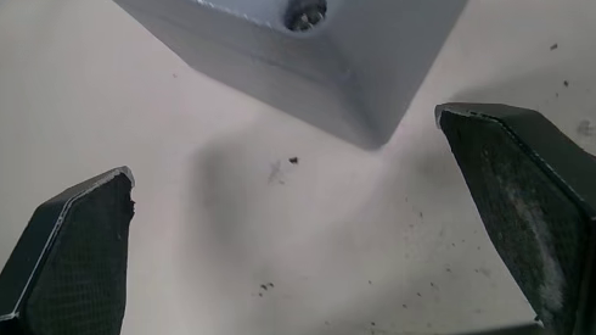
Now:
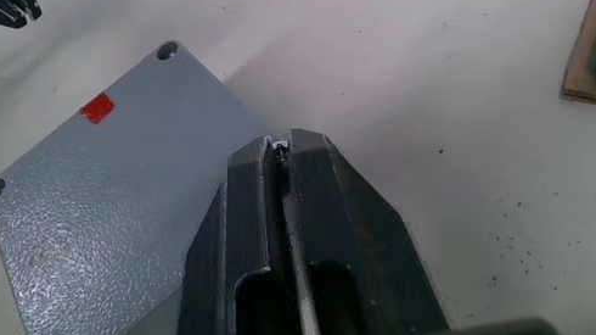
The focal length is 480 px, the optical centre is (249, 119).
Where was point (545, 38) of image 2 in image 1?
out of view
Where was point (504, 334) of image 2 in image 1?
on the gripper
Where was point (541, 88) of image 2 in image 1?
out of view
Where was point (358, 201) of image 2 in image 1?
on the gripper
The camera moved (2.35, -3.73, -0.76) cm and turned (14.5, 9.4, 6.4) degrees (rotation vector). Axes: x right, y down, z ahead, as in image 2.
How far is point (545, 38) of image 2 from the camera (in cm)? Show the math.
Match in image 1: out of view, so can't triangulate
Depth ≈ 16.6 cm
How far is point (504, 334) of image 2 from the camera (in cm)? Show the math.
Match in image 1: it moves with the camera, so can't triangulate
Depth ≈ 5.3 cm
